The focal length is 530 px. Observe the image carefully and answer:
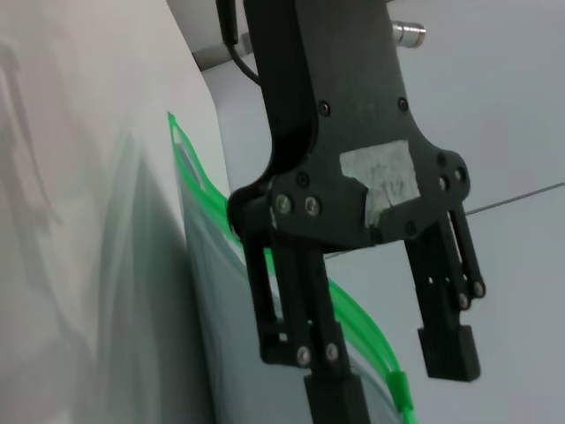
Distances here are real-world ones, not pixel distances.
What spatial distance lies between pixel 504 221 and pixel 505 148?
0.089 m

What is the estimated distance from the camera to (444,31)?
68.4cm

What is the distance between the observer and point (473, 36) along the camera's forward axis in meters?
0.665

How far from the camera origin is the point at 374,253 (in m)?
0.544

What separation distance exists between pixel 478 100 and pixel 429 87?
0.194 ft

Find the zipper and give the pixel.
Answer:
[357,313]

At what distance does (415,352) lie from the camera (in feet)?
1.582

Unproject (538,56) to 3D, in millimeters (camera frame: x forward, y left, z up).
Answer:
(625, -290, 182)

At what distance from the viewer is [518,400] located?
444 mm

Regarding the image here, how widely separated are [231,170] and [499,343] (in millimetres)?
378

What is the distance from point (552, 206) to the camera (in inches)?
20.77

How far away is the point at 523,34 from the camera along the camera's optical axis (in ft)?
2.123

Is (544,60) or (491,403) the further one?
(544,60)

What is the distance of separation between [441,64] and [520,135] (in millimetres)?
139

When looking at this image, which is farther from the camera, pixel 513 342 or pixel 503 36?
pixel 503 36

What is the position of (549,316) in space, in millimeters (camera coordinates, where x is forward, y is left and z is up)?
(473, -229, -91)

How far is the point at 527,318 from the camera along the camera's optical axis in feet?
1.564

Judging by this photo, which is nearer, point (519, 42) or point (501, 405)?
point (501, 405)
